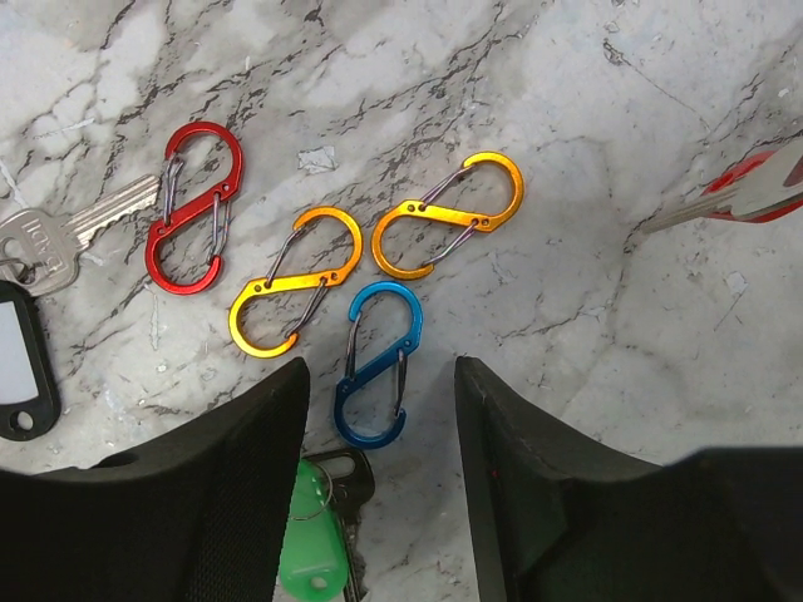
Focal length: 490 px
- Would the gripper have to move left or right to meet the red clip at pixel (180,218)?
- left
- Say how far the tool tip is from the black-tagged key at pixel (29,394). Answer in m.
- ~0.105m
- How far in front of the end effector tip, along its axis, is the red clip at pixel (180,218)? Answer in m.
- ~0.030m
